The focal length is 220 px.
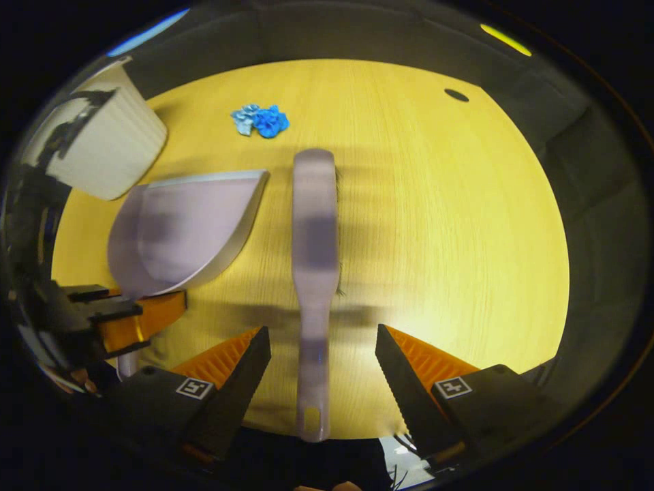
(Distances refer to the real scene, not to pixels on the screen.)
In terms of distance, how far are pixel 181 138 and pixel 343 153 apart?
0.239m

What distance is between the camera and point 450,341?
18.0cm

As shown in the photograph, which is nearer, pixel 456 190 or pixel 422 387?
pixel 422 387

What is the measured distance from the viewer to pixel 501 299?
18.6cm

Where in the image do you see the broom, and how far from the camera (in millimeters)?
(314, 273), 154 millimeters

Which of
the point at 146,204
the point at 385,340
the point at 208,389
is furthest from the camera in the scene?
the point at 146,204

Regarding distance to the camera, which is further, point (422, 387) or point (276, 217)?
point (276, 217)

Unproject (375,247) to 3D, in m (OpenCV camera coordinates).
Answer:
(0.045, 0.002, 0.199)

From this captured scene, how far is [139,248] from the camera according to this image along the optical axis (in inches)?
7.36

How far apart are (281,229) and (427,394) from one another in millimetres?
186

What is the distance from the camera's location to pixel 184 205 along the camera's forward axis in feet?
0.640

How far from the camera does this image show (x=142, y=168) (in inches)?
7.95

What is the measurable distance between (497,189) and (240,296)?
1.102 ft

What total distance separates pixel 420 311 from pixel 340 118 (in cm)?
26.4

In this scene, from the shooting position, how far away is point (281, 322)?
187 millimetres

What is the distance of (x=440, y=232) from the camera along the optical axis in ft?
0.660

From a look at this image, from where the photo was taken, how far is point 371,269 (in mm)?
195

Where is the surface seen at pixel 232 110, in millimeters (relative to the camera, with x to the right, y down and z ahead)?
(-138, -231, 244)
